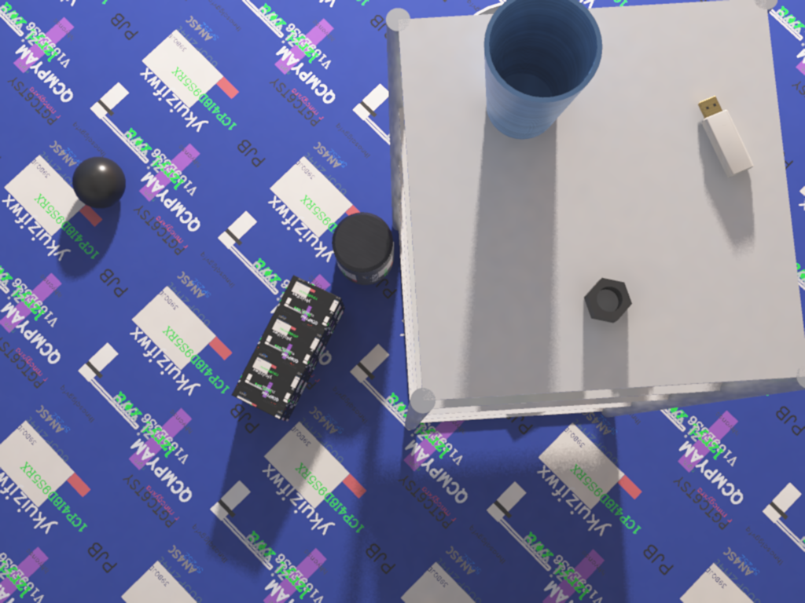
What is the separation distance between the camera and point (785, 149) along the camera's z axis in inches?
55.42

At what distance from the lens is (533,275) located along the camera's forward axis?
70.1 cm

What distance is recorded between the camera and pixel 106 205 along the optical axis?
1.355m

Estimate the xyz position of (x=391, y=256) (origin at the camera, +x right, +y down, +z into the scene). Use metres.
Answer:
(-0.014, -0.055, 1.301)

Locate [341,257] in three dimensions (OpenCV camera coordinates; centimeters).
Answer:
(-7.3, -5.3, 127.4)

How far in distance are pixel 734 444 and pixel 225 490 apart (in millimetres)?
651

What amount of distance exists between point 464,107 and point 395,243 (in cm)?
67.6

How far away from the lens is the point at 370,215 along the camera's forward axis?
1282mm

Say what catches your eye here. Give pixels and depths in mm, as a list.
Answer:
- box (289, 349): 1274 mm
- can (363, 248): 1276 mm

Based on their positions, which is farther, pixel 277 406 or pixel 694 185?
pixel 277 406

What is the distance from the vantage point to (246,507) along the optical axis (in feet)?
4.403

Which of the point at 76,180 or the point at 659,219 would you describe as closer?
the point at 659,219

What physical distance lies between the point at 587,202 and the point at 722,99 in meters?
0.118

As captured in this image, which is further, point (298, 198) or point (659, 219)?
point (298, 198)

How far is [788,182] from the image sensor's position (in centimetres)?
140.2

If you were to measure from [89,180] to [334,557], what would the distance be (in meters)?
0.565

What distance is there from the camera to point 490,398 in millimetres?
856

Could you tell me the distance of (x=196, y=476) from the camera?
134.7 centimetres
